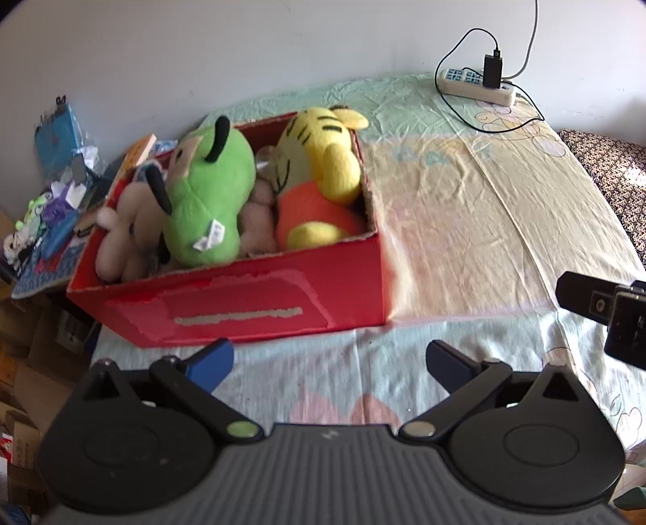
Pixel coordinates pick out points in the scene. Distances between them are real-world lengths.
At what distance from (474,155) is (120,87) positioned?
86.2 centimetres

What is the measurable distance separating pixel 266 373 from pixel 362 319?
0.104 metres

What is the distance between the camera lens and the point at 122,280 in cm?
26.5

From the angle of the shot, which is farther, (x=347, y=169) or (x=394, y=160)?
(x=394, y=160)

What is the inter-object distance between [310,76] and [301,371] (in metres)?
0.651

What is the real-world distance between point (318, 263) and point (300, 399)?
0.438ft

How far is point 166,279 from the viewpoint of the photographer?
0.622 feet

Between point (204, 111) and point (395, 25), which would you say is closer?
point (395, 25)

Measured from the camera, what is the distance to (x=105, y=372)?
2.81 inches

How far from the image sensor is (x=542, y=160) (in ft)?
1.222

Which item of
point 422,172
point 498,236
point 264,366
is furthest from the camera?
point 422,172

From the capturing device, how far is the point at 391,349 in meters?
0.262

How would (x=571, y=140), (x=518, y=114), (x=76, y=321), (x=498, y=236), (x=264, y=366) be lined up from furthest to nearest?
(x=76, y=321), (x=571, y=140), (x=518, y=114), (x=498, y=236), (x=264, y=366)

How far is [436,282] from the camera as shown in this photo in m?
0.294

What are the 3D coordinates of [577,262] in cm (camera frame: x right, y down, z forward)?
(29.0, -0.7, 26.9)

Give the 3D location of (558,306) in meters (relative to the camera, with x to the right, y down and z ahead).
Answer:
(0.235, 0.040, 0.248)

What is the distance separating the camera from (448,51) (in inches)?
21.13

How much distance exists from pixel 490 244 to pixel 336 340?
202 millimetres

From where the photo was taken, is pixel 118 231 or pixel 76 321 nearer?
pixel 118 231

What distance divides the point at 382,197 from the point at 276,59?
1.574 ft

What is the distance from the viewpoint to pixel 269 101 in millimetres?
620

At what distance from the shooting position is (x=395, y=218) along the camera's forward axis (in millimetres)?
351

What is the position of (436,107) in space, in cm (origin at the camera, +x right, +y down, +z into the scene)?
(19.8, -30.7, 49.2)
